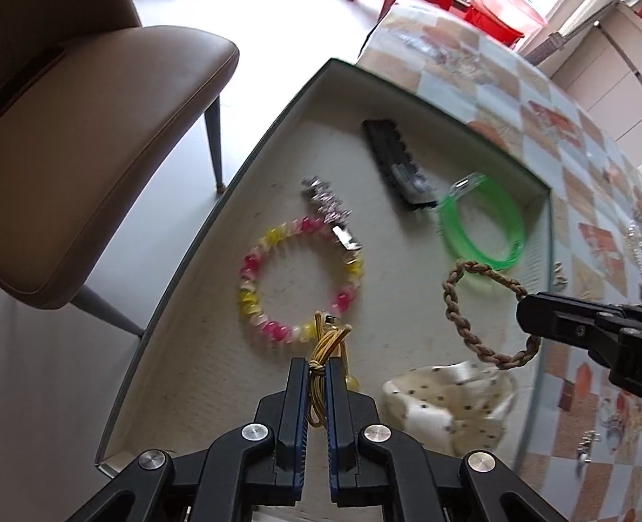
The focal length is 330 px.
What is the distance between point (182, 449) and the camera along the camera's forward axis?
136 millimetres

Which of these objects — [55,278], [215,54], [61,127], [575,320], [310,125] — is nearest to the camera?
[575,320]

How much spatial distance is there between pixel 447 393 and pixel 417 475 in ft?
0.272

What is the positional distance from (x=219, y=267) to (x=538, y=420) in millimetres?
246

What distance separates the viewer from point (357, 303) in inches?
7.26

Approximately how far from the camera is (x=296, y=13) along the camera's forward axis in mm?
1226

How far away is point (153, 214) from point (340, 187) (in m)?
0.725

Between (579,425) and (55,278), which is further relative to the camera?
(55,278)

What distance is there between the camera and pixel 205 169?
2.799ft

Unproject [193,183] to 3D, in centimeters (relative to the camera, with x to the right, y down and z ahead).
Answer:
(-34.2, -21.1, 83.1)

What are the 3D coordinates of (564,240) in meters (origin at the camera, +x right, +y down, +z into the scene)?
(0.238, -0.024, 0.262)

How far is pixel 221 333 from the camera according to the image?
0.531 ft

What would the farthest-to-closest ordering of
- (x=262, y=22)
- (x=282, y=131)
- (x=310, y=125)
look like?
1. (x=262, y=22)
2. (x=310, y=125)
3. (x=282, y=131)

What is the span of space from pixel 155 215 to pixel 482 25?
5.378ft

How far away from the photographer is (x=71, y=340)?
2.031ft

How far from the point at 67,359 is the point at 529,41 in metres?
2.399

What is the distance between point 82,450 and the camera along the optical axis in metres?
0.541

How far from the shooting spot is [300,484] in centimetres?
6.4

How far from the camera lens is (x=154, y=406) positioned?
14.0 cm

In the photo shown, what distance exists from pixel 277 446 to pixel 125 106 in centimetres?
44.0

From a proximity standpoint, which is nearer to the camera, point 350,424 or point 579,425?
point 350,424

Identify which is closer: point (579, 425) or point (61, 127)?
point (579, 425)

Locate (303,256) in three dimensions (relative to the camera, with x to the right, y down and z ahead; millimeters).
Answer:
(-10, -3, 187)
